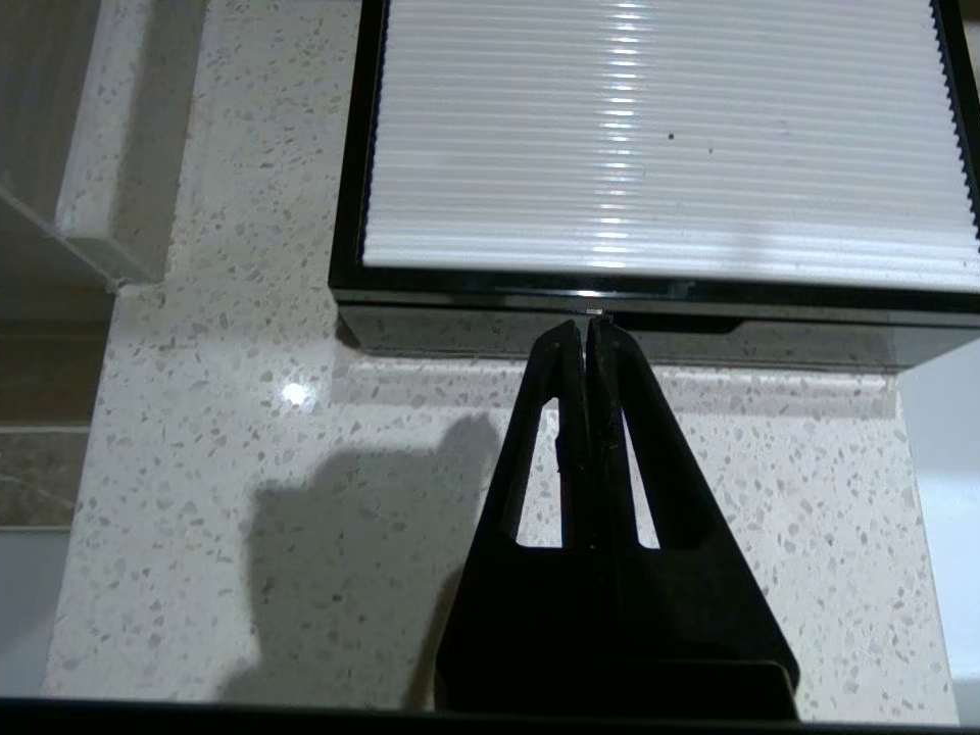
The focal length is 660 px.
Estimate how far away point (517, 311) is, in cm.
21.2
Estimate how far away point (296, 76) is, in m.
0.294
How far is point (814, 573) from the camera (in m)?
0.244
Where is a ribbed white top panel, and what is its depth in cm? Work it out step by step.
Position in the image: (671, 152)
Edges: (377, 121), (958, 146)
Size in the image = sqrt((958 - 377)^2 + (146 - 121)^2) = 582 px
Actual size ≈ 20.8 cm
Distance from the camera = focal length * actual size / size in the image = 660 * 20.8 / 582 = 23.6 cm
